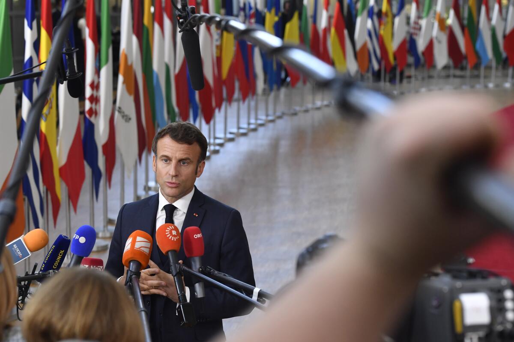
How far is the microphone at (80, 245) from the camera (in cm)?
436.7
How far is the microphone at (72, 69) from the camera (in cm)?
521.5
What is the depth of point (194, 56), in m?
4.484
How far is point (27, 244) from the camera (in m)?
4.934
